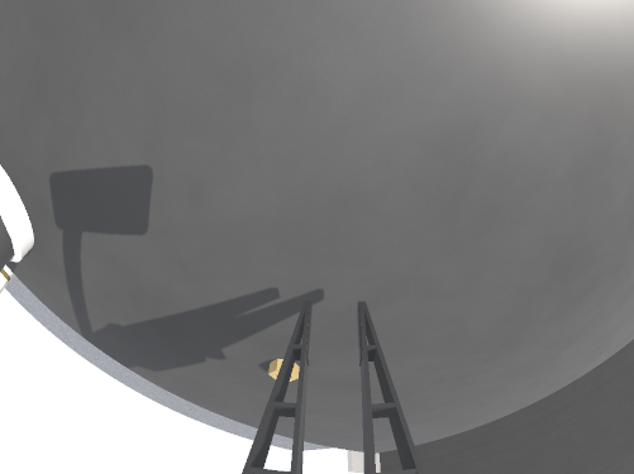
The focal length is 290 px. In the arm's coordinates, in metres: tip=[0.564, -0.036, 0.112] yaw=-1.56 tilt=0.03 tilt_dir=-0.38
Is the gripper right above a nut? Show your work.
Nut: pixel (276, 365)
Where the gripper would land: (334, 278)
Offset right in the image ~ -0.041 m
Offset up in the image ~ -0.091 m
Image right, in the arm's axes = (cos(yaw), sin(yaw)) = (cos(-1.56), sin(-1.56)) = (0.011, -1.000)
Image up, in the arm's axes = (-sin(yaw), cos(yaw)) = (1.000, 0.011)
Move = offset right * image right + offset up * image up = -0.041 * (0.011, -1.000) + (-0.091) * (1.000, 0.011) = (-0.091, 0.040) m
Target = tip + move = (0.564, -0.036) + (-0.091, 0.040) = (0.473, 0.004) m
Length of the move = sqrt((-0.091)**2 + 0.040**2) = 0.099 m
Lined up (within 0.02 m)? 0.099 >= 0.02, so no
